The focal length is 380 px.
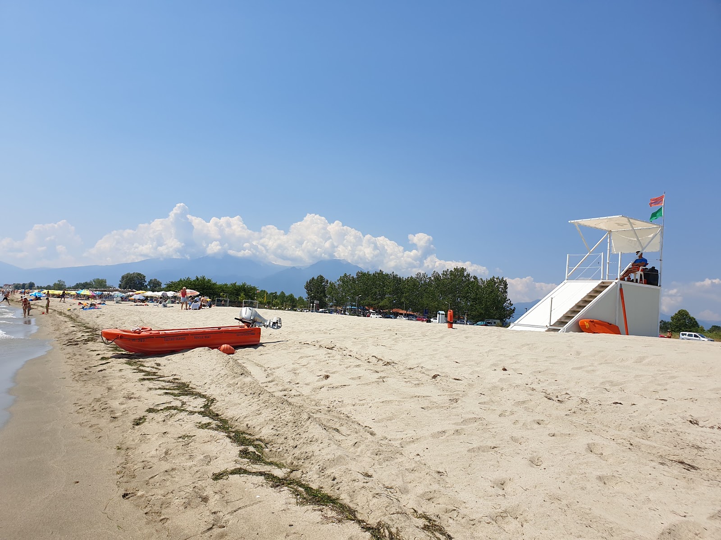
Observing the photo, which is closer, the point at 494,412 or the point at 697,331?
the point at 494,412

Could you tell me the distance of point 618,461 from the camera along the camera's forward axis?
147 inches

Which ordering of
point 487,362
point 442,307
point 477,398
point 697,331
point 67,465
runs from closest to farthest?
point 67,465 < point 477,398 < point 487,362 < point 697,331 < point 442,307

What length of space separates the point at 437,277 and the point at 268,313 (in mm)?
55379

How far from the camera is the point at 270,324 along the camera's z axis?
43.9ft

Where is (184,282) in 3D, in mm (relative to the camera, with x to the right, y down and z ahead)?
(-32730, 2305, 71375)

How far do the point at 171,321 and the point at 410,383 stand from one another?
66.0 feet

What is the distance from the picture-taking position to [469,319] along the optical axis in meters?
69.2

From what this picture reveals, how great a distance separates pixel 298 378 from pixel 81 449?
3.42 metres

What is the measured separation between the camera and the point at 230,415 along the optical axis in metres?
5.67

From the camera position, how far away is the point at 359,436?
14.6 feet

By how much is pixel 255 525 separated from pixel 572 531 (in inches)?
93.1

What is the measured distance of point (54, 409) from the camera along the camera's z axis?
6.68 metres

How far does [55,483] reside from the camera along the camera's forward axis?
12.8 feet

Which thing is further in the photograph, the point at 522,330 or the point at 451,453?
the point at 522,330

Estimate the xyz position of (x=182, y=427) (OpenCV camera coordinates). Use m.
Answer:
(-2.45, 2.16, 5.27)

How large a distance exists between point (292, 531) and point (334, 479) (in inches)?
30.5

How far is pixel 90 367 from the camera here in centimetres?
1008

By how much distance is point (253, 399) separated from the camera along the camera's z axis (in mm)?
6141

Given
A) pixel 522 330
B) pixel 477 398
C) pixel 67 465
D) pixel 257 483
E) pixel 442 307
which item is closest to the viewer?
pixel 257 483

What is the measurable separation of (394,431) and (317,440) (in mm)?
927

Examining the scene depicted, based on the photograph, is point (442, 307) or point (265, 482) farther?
point (442, 307)

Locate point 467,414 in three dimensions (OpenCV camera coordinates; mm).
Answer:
(1383, 1864, 4938)
